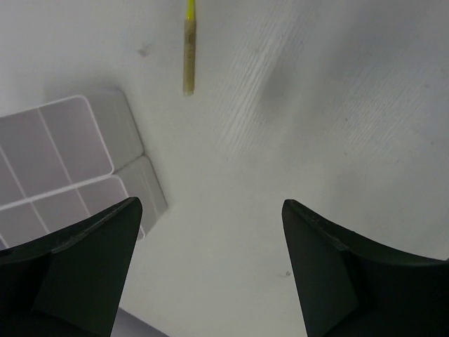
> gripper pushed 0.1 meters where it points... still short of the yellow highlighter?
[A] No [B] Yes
[B]
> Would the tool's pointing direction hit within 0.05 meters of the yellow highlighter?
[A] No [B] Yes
[B]
